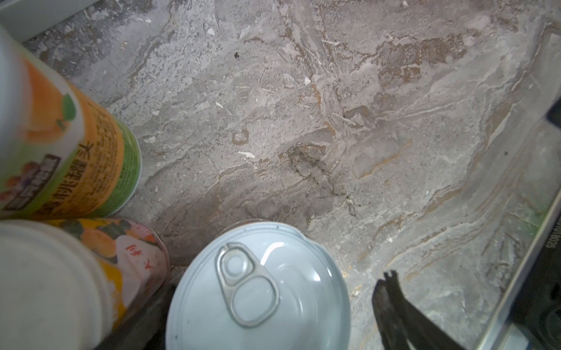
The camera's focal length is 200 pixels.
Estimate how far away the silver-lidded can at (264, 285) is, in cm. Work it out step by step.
Actual span: about 6.9 cm
Edge pixels: (178, 285), (345, 285)
Span in the image = 345 - 178 = 167 px
Depth = focal length * actual span / span in the image = 200 * 6.9 / 167 = 8.3 cm
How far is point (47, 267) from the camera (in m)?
0.059
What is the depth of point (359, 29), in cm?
18.7
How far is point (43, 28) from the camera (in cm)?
13.5
